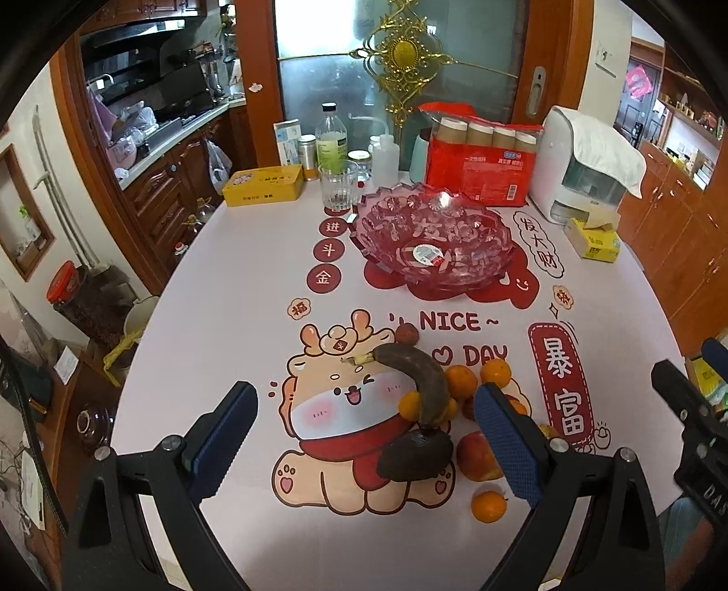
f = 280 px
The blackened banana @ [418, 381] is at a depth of 12.3 inches.
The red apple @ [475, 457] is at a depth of 9.3 inches.
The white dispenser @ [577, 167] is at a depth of 17.0 inches.
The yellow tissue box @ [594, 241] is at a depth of 18.2 inches.
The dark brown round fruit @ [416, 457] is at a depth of 9.8 inches.
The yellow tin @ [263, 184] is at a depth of 21.9 inches.
